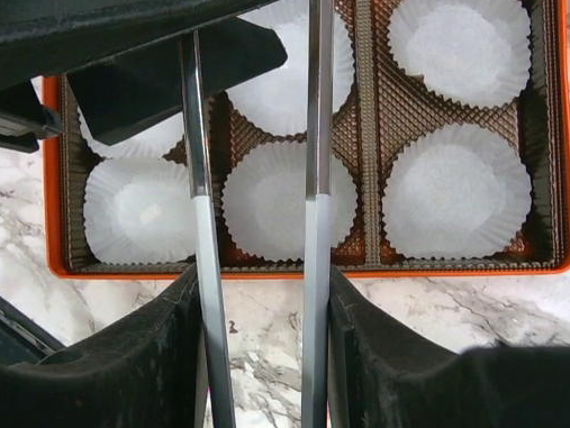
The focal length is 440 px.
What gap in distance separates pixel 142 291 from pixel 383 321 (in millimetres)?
284

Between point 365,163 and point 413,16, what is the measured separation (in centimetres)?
11.1

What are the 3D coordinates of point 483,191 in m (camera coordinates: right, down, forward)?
(0.130, -0.015, 0.286)

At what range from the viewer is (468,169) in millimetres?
288

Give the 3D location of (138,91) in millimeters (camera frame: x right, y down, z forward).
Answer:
(-53, -45, 161)

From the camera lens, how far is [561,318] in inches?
11.14

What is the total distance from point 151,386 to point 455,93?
0.28m

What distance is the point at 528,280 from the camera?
0.29 metres

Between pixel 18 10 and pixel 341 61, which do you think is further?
pixel 341 61

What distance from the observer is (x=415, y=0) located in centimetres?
28.4

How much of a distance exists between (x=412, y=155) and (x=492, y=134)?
0.05 metres

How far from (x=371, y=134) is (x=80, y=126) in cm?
20.5

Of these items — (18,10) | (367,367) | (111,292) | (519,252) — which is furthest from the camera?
(111,292)

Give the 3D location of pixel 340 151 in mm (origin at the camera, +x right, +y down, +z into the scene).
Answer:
(37, -42, 296)

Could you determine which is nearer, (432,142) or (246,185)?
(432,142)

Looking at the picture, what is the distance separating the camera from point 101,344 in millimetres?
81

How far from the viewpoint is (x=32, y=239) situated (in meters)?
0.36

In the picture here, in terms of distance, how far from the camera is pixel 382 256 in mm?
272

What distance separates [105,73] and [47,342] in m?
0.28

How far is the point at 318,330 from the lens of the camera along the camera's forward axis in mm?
112

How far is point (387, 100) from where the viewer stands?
0.30 metres

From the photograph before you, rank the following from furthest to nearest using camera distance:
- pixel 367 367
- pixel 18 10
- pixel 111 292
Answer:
pixel 111 292
pixel 18 10
pixel 367 367

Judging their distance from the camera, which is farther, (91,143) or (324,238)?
(91,143)
